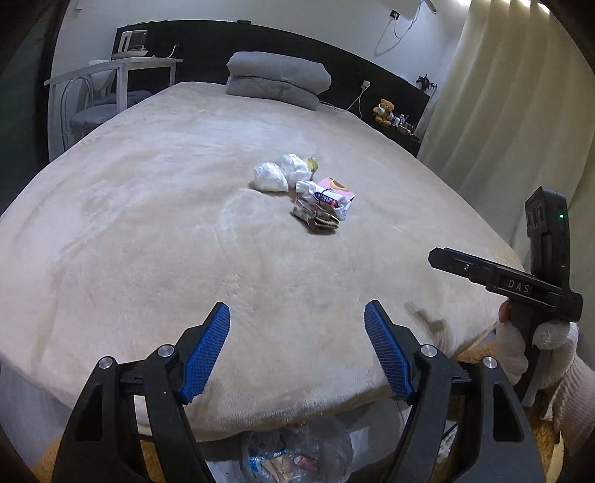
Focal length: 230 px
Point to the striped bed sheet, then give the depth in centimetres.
I can't find the striped bed sheet in this picture.
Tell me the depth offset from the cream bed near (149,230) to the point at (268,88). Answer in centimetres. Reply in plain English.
Taking the cream bed near (149,230) as the reference, the point at (268,88) is farther away by 98.1 centimetres.
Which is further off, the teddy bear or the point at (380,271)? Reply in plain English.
Between the teddy bear and the point at (380,271), the one lying at greater depth is the teddy bear.
